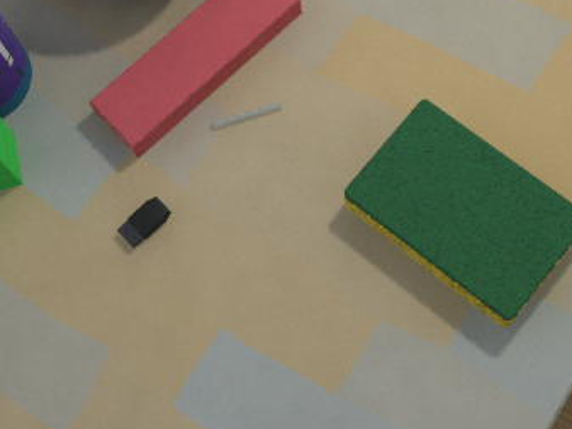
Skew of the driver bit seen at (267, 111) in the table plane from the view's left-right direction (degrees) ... 17
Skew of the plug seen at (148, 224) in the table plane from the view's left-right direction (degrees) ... 44
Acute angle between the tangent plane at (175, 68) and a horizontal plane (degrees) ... 0
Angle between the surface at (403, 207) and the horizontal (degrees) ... 0
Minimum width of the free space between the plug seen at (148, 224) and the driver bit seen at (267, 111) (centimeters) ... 5
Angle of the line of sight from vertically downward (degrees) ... 17
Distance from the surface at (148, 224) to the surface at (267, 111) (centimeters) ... 10
